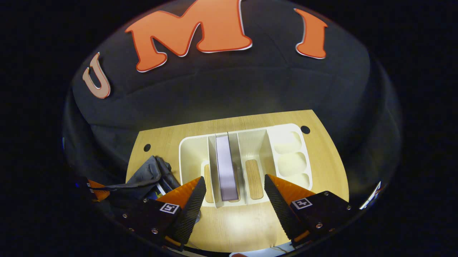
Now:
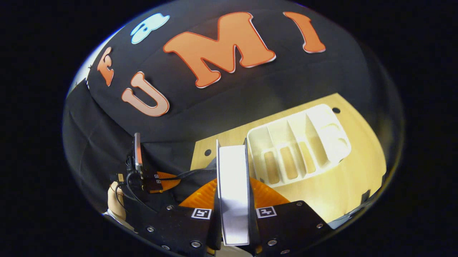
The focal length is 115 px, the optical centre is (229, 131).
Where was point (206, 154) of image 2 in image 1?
[145, 149]
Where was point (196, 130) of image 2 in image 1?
[138, 119]
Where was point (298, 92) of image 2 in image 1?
[267, 98]
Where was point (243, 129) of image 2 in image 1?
[190, 128]
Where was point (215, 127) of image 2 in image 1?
[158, 121]
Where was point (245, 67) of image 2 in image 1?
[203, 52]
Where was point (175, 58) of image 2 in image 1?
[129, 37]
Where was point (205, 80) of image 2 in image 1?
[148, 63]
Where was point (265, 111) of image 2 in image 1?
[218, 112]
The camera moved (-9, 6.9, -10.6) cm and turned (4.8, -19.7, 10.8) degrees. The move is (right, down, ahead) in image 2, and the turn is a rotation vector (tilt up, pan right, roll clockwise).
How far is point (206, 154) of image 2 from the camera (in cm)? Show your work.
Same point in image 1: (145, 149)
Lens distortion: too large to triangulate
Depth: about 73.3 cm
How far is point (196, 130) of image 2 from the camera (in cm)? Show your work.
Same point in image 1: (138, 119)
Lens distortion: too large to triangulate
Depth: about 73.8 cm
